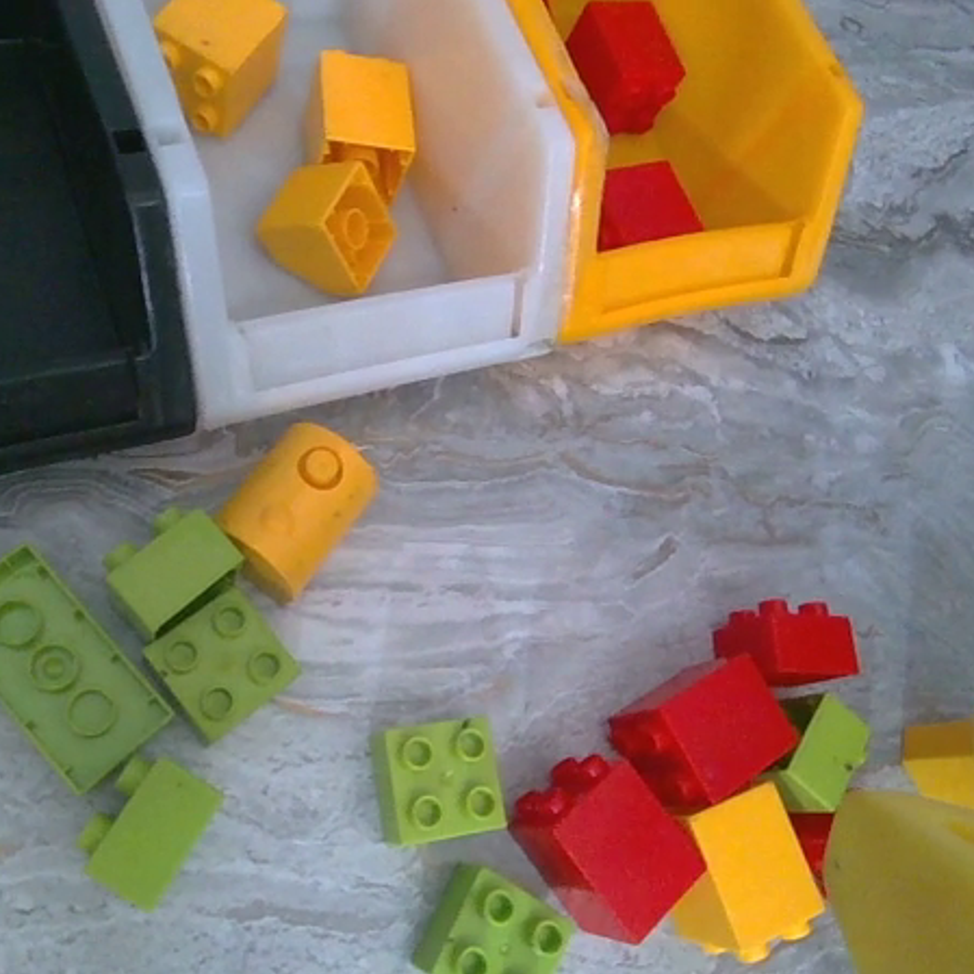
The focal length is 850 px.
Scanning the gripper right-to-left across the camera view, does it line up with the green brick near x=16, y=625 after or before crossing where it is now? After
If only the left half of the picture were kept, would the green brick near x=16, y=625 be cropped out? No
